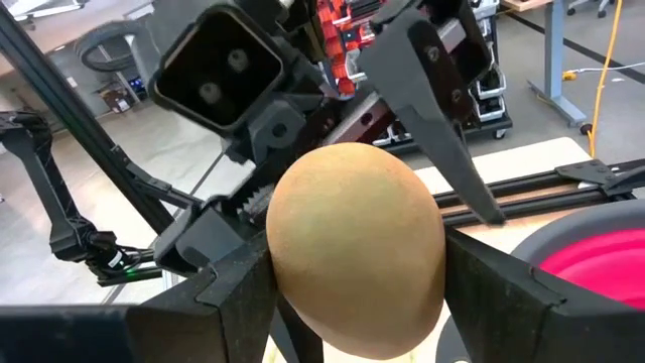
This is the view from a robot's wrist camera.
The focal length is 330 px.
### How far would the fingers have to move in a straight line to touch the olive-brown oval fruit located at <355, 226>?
The olive-brown oval fruit located at <355, 226> is 3.3 cm away.

